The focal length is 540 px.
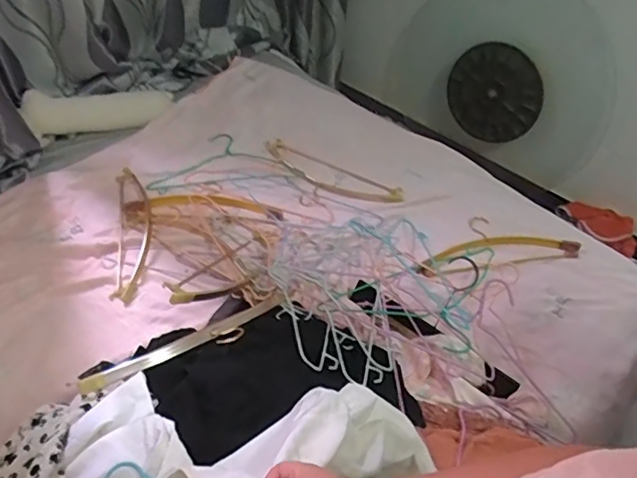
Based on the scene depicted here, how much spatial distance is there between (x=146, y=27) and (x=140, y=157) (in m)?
0.389

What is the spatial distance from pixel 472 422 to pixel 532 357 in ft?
0.708

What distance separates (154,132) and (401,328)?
2.635 ft

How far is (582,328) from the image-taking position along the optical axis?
3.422ft

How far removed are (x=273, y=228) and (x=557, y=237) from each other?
62.0cm

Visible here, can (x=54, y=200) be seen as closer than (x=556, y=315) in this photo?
No

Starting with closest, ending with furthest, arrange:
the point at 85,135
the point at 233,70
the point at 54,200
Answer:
the point at 54,200, the point at 85,135, the point at 233,70

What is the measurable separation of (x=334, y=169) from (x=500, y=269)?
0.461 meters

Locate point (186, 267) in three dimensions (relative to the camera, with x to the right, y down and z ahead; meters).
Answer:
(-0.274, 0.058, 1.111)

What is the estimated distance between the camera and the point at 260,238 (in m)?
1.141

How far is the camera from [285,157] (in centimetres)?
132.1

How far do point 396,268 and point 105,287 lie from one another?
1.937 ft

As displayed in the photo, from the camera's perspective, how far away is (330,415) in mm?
678

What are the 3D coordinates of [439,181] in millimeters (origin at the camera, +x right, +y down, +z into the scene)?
(293, -140, 1295)

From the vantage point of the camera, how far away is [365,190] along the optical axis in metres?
1.264

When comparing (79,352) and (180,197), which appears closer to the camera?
(79,352)

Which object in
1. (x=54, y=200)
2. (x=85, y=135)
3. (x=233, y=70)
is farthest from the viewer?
(x=233, y=70)

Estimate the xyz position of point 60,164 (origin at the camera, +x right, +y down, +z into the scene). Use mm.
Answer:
(-632, -183, 1312)

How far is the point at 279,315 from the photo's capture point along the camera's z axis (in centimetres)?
97.4

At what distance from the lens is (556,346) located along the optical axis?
1019mm

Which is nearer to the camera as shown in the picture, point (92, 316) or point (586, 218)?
point (92, 316)

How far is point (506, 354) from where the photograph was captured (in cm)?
97.3

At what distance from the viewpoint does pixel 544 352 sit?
1.011 meters
